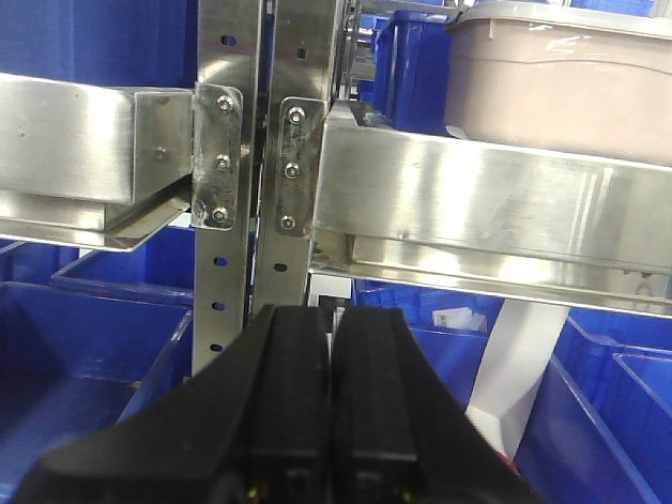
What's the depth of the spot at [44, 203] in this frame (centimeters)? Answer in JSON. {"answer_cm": 33.0}
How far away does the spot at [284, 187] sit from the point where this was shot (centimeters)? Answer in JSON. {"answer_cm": 41.1}
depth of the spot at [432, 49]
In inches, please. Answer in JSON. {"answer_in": 30.3}
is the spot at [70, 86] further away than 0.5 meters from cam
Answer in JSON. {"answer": false}
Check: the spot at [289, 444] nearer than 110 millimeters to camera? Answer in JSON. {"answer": true}
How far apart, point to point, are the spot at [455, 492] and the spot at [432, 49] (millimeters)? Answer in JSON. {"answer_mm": 786}
